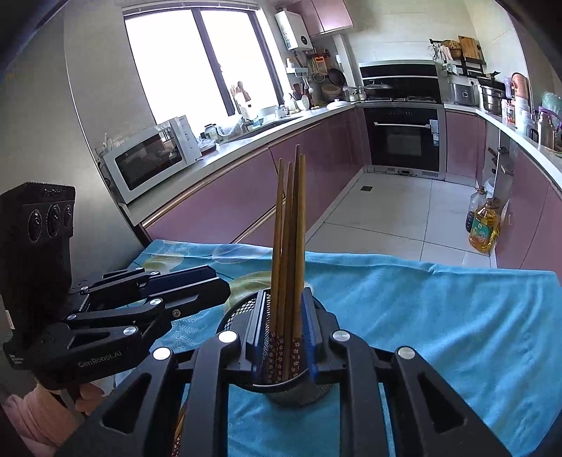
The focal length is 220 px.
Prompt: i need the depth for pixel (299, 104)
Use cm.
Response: 188.0

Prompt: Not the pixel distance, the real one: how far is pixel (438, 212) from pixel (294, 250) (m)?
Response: 1.745

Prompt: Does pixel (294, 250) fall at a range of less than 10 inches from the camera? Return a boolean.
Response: true

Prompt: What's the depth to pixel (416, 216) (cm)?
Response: 142.3

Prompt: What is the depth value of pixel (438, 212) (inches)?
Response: 54.0

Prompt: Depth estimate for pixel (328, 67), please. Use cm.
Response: 191.7

